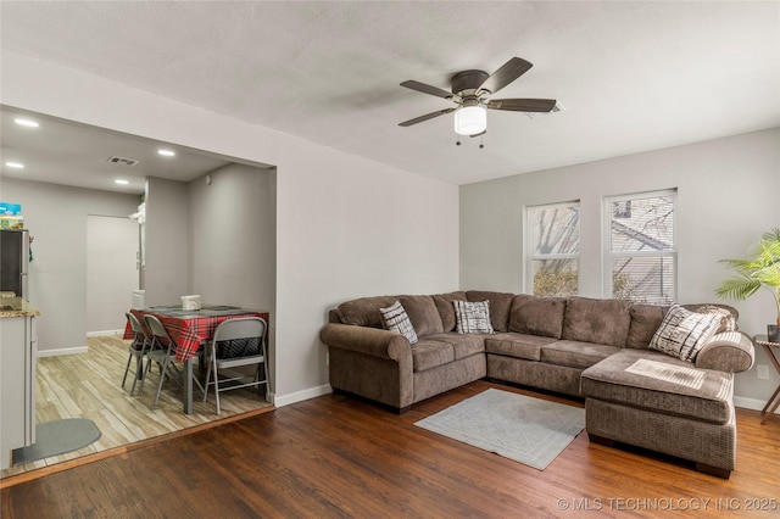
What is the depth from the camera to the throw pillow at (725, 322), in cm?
350.1
